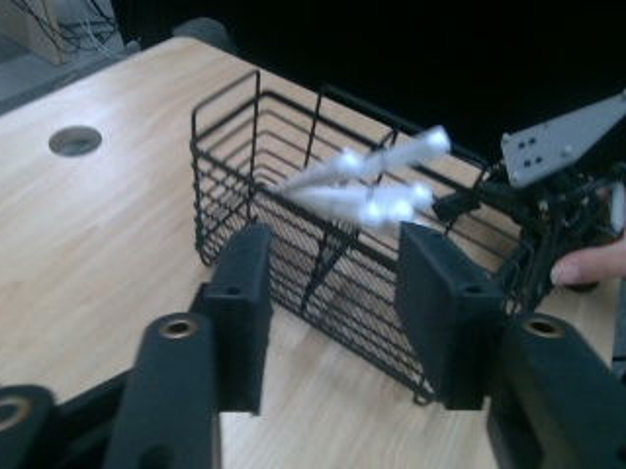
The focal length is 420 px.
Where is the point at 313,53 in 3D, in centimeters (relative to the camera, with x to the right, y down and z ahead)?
(0.2, -59.1, 137.9)

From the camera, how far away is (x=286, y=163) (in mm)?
443

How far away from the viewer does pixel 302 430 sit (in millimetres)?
275

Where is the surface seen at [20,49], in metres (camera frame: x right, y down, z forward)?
(-1.106, -0.700, 1.528)

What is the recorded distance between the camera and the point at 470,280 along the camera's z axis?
0.253ft

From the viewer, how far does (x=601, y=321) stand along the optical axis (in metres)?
0.378

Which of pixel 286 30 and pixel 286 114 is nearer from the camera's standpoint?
pixel 286 114

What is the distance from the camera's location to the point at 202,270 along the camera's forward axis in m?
0.341

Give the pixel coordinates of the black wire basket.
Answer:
(317,235)

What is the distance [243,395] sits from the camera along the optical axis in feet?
0.255

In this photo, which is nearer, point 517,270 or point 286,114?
point 517,270

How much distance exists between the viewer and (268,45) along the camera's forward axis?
1.466m

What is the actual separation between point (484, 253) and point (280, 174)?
207 millimetres

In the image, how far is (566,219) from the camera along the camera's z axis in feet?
0.985

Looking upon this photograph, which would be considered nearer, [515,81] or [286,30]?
[515,81]

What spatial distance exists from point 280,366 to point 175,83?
0.378 meters

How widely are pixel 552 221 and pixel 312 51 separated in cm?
123.5

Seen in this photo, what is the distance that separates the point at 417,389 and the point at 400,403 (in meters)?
0.026
